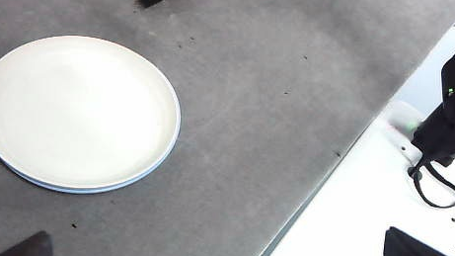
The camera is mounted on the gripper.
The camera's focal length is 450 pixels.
the white plate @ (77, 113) lateral position vs fingertips: 16 cm left.
remaining TCP advance to the white plate: 37 cm.
